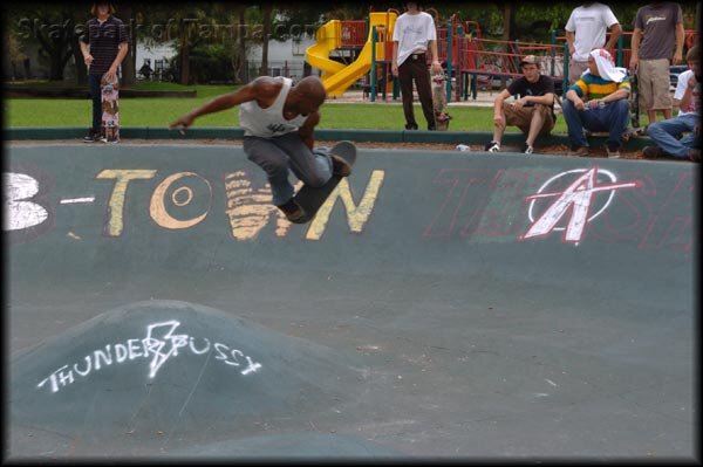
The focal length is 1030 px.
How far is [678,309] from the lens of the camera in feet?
29.1

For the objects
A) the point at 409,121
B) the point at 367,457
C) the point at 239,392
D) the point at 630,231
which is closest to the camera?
the point at 367,457

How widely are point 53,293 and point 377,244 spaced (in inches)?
132

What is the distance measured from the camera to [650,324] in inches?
344

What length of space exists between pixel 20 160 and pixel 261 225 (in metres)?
3.06

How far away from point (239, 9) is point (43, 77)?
2720 cm

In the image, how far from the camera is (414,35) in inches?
533

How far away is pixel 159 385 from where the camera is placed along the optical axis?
6.90 metres

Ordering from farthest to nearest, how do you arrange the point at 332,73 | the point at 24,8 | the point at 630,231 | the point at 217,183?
the point at 24,8, the point at 332,73, the point at 217,183, the point at 630,231

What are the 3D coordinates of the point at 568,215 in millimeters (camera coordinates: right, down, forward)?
(2215, -179, 10477)

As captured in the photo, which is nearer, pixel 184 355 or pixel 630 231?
pixel 184 355

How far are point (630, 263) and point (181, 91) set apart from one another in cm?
2481

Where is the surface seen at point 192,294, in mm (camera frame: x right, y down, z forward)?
(-1573, 604, 10188)

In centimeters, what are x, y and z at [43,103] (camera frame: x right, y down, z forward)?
(-703, -297, 2348)

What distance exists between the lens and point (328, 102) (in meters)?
26.0

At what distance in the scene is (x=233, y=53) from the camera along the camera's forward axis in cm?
5497

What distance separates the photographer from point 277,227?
11.2m

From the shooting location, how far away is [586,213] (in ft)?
34.1

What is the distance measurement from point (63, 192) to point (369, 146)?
159 inches

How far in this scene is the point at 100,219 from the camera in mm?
11461

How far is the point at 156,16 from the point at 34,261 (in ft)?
136

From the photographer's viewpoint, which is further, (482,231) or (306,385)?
(482,231)

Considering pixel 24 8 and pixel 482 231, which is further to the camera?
pixel 24 8
